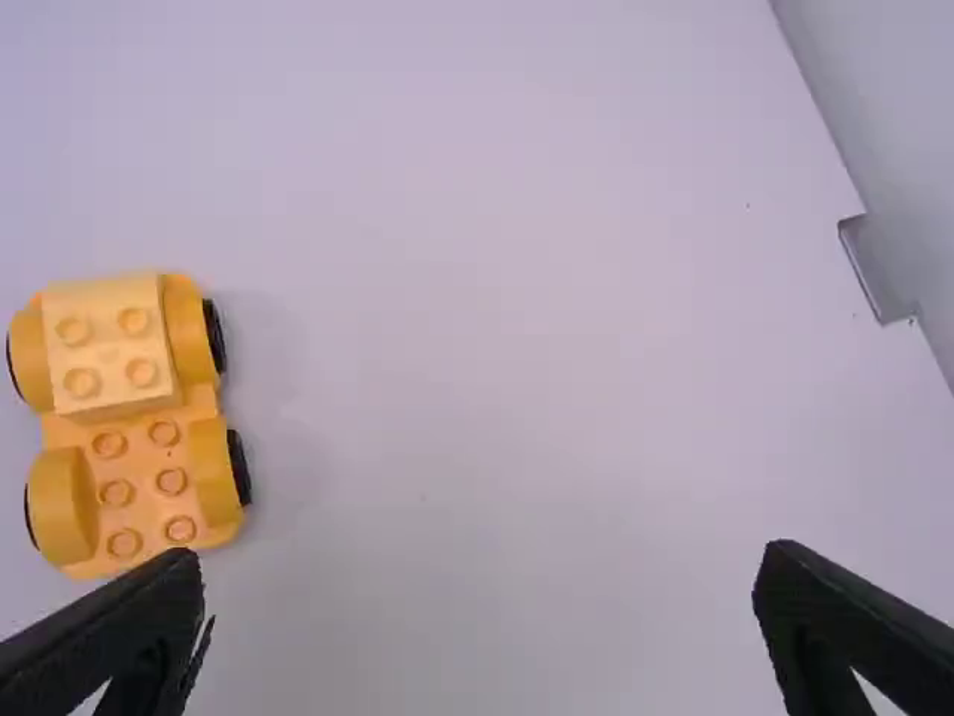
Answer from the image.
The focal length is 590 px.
The gap from the gripper tips to the car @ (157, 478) is around 14 cm.
Measured left/right from the fingertips, the lighter yellow block sits 11 cm left.
